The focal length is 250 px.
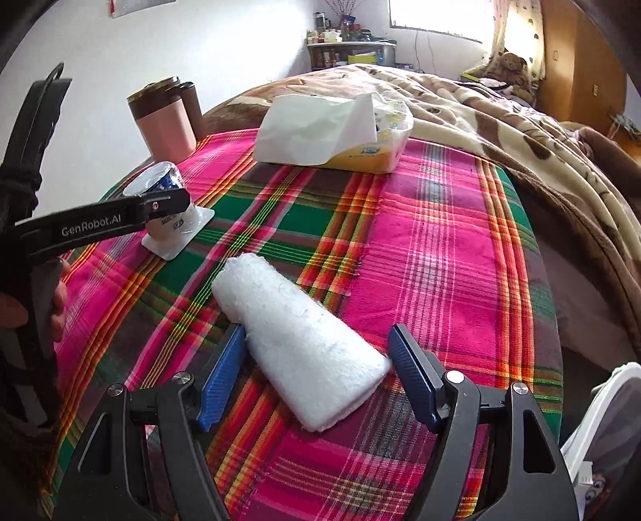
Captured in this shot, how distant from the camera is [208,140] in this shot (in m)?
0.34

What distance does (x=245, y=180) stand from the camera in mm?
236

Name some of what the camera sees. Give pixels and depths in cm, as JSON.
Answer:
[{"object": "yellow tissue pack", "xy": [361, 132], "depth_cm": 15.9}]

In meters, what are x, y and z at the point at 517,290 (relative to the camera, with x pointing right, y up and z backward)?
(0.136, -0.017, -0.124)

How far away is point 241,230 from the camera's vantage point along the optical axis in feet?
0.62

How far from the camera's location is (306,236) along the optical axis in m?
0.17

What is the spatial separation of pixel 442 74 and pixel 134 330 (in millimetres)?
2665

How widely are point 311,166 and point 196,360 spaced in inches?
7.89

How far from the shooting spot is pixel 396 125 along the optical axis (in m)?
0.19

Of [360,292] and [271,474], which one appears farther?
[360,292]

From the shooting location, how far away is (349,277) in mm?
147

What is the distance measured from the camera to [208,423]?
62 mm

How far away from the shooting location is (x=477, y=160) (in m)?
0.23

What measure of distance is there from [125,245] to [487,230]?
33.3cm

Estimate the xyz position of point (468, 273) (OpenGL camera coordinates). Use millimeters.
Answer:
(100, -5, -137)

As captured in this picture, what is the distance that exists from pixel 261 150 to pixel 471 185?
21.0cm

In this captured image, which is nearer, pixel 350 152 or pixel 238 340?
pixel 238 340

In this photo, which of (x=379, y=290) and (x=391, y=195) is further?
(x=391, y=195)
